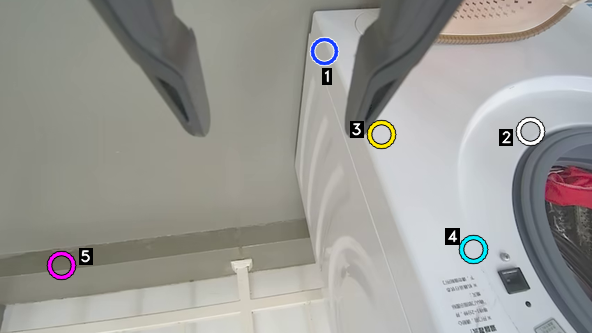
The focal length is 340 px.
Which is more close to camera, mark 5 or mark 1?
It's mark 1.
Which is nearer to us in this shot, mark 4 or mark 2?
Mark 4 is nearer the lens.
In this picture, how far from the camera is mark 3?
Mark 3 sits about 0.381 metres away.
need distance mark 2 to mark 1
Roughly 0.287 metres in a straight line.
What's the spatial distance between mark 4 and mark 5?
About 1.151 metres apart.
